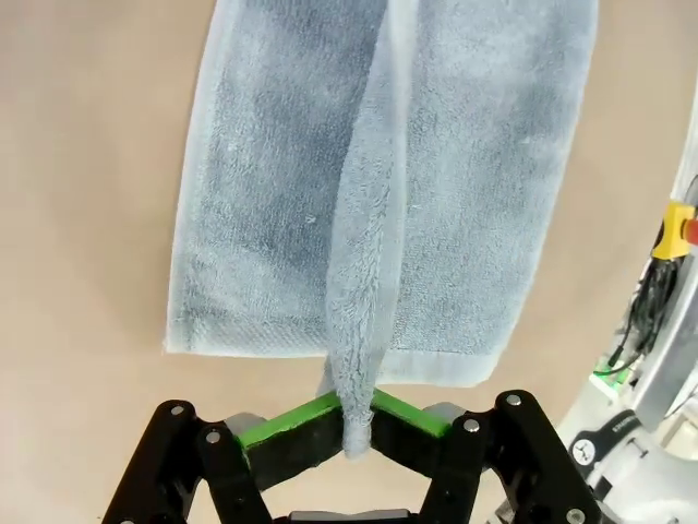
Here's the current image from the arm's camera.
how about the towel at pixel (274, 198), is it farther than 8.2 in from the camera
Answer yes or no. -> No
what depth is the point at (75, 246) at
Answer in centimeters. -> I'd say 13.4 cm.
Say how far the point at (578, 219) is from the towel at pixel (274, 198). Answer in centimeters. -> About 18.1 cm, straight-line.
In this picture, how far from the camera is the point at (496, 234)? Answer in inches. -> 7.7 in or so.
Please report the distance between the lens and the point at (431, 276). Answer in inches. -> 7.6 in from the camera.
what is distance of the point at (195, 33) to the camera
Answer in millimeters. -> Approximately 116 mm.
